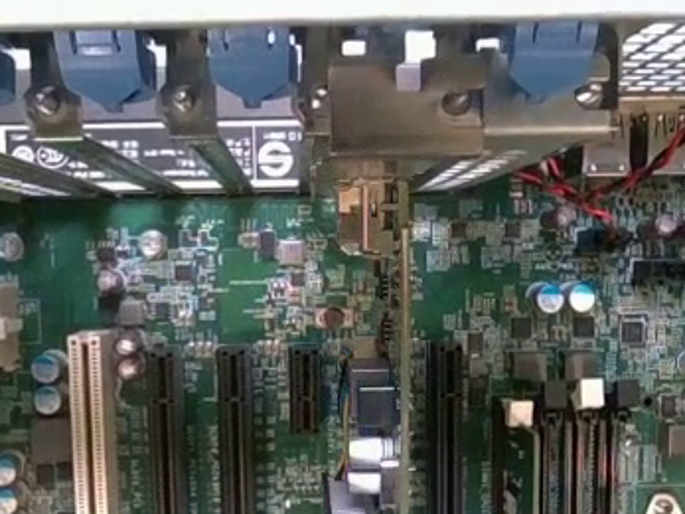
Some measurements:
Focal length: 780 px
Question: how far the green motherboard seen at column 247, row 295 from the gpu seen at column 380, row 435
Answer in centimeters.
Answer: 9.1 centimeters

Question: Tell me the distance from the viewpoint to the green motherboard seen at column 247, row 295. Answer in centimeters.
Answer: 22.7 centimeters

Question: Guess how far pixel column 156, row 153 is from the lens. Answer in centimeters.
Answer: 14.7 centimeters

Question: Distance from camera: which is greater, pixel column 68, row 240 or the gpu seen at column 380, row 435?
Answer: pixel column 68, row 240

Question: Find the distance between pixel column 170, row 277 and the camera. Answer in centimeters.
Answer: 22.5 centimeters

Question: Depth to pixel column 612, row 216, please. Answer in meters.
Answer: 0.232 meters

